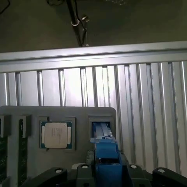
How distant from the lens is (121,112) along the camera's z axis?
276mm

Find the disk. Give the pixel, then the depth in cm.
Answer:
(103, 142), 11.5 cm

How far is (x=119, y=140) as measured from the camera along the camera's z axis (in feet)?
0.898

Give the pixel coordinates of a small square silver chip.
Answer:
(55, 135)

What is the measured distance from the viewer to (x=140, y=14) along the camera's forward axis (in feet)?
3.628

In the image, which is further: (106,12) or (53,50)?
(106,12)

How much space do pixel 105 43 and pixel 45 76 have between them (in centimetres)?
88.6

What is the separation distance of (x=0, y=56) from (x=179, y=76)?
329 mm

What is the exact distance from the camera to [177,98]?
0.913 ft

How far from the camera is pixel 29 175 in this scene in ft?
0.848

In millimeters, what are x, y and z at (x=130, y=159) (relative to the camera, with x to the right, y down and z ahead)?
(66, 118, 273)

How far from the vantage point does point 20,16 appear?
1132 mm

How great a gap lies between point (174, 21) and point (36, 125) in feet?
4.058

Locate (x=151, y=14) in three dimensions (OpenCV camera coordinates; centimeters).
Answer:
(42.0, -57.5, 110.9)

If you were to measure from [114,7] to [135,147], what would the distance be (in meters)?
1.101

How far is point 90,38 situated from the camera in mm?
1089

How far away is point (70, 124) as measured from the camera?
25.4 centimetres

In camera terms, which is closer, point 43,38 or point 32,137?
point 32,137

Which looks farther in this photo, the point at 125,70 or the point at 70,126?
the point at 125,70
